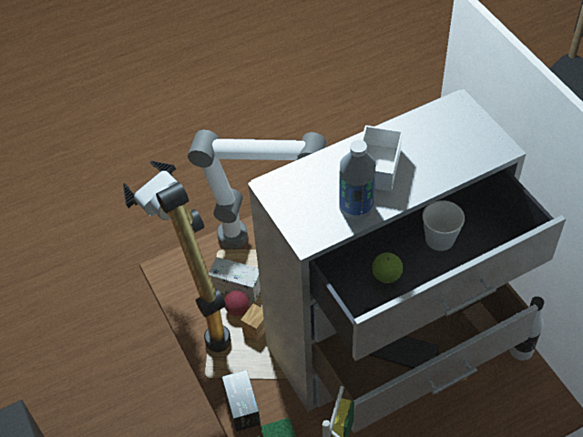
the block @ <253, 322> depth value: 2.29 m
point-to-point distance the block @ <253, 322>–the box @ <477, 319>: 0.57 m
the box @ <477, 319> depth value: 2.09 m
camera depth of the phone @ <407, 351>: 2.09 m
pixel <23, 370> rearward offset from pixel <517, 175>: 1.25 m
